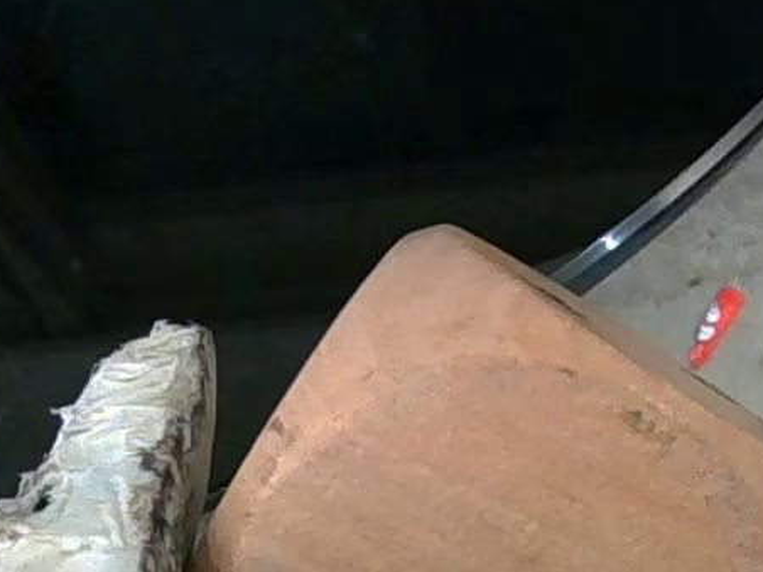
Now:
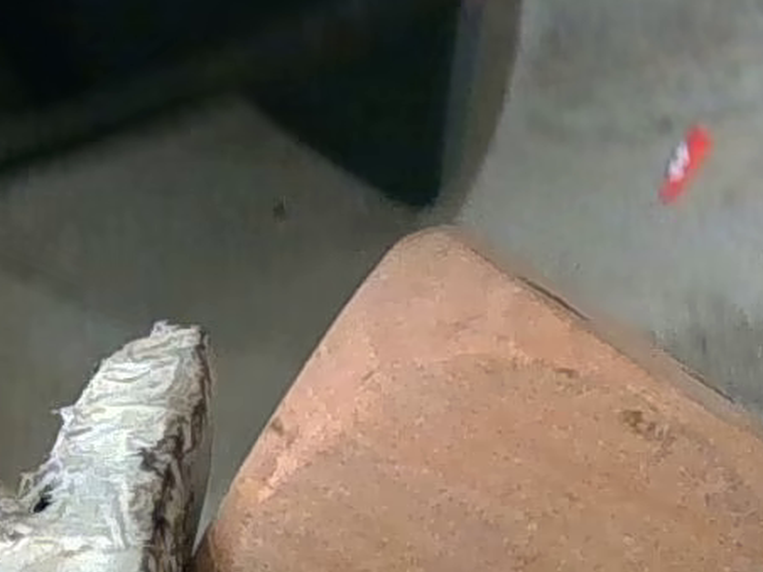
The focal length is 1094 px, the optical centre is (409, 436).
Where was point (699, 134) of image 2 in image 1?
[731, 292]
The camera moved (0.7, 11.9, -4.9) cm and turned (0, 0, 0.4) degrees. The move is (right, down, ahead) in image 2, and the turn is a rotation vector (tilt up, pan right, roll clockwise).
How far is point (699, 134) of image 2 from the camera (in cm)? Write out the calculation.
Same point in image 1: (731, 292)
Lens distortion: small
Without the rotation = (731, 292) rotated by (0, 0, -0.4) degrees = (730, 290)
Shift in y = 290 - 134 = 156 px
Pixels from centre = 290 - 436 = -146 px
Depth = (focal length · move down - pixels from centre · move ahead) / shift = (1094 · 11.9 - (-146) · (-4.9)) / 156 = (13018.6 - 715.4) / 156 = 12303.2 / 156 = 78.9 cm
